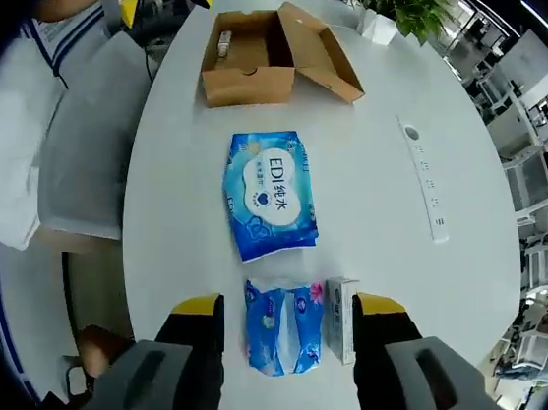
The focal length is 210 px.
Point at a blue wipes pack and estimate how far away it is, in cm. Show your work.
Position in the image: (266, 177)
Endpoints: (227, 199), (309, 188)
Apparent span = sqrt((309 - 227)^2 + (199 - 188)^2) = 83 px
Physical span: about 11.5 cm
Distance from the camera = focal length * physical span / apparent span = 210 * 11.5 / 83 = 29.1 cm
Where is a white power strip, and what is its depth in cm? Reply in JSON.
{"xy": [417, 145], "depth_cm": 39.9}
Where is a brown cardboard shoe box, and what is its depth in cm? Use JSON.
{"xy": [274, 44], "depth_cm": 38.6}
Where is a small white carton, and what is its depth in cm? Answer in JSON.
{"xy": [340, 288], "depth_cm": 23.7}
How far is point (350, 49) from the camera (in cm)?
47.5
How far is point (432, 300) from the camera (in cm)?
30.6
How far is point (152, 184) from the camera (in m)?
0.294
